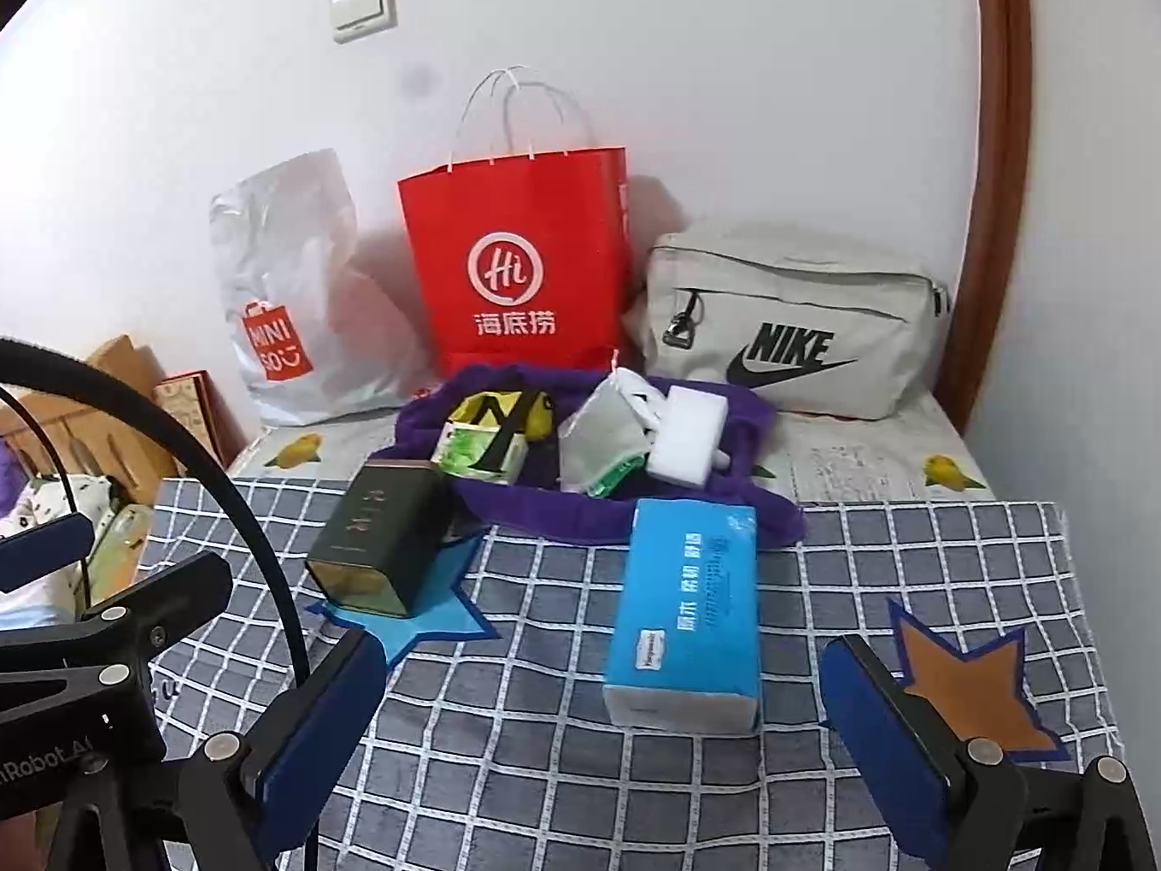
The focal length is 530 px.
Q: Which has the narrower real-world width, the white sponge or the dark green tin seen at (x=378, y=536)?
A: The white sponge
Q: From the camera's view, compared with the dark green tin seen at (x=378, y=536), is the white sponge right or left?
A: Right
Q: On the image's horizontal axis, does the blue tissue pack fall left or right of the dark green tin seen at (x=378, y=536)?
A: Right
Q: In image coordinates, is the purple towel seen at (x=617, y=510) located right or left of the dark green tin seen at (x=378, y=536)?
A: Right
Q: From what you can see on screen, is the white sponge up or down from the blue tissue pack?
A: Up
